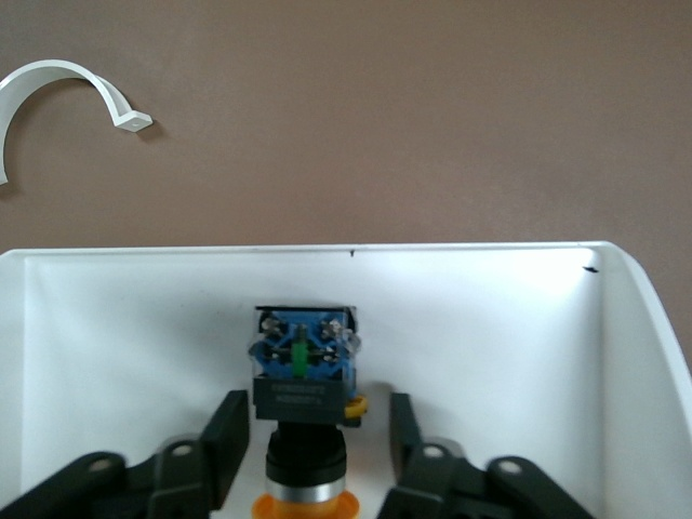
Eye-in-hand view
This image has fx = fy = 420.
Q1. what is distance between point (29, 224) and the yellow button at (305, 372)
A1. 43 cm

Q2. Where along the depth axis is the yellow button at (305, 372), counting from the camera?
A2. 14 cm

Q3. What distance separates point (661, 396) from the camera?
A3. 12 cm

Q4. Answer this for the image: point (136, 227) closer to the camera than point (277, 346)? Return a boolean.
A4. false

Q5. is point (200, 222) behind point (17, 433) depth-wise
Return a boolean.
A5. true

Q6. How far would I have to move to get from point (200, 222) to point (277, 346) in a straight line?
A6. 29 cm

Q7. Find the real distance, not the image one, between point (136, 227) and point (17, 433).
A7. 26 cm

